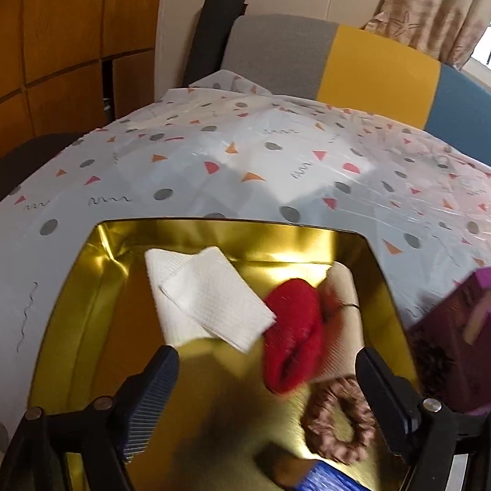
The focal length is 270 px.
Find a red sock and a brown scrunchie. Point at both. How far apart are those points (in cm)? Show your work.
Red sock: at (294, 339), depth ~ 19.6 cm
Brown scrunchie: at (342, 392), depth ~ 17.9 cm
Offset in the image plane ~ 5.3 cm
Depth offset = 19.6 - 17.9 = 1.7 cm
Distance = sqrt(offset in the image plane**2 + depth offset**2) = sqrt(5.3**2 + 1.7**2) = 5.6 cm
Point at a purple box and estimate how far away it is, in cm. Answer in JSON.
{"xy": [475, 376], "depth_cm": 13.3}
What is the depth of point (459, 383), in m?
0.147
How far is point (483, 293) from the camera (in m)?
0.143
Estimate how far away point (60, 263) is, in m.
0.246
